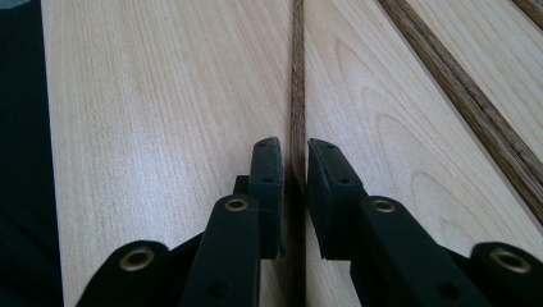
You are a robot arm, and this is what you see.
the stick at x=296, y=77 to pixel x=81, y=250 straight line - 11.5 cm
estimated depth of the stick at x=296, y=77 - 13.5 cm
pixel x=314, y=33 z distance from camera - 14.6 cm
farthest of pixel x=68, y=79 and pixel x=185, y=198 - pixel x=68, y=79
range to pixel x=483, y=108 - 12.9 cm
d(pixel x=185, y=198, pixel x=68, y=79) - 8.4 cm
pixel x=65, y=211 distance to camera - 10.7 cm
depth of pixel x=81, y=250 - 10.1 cm
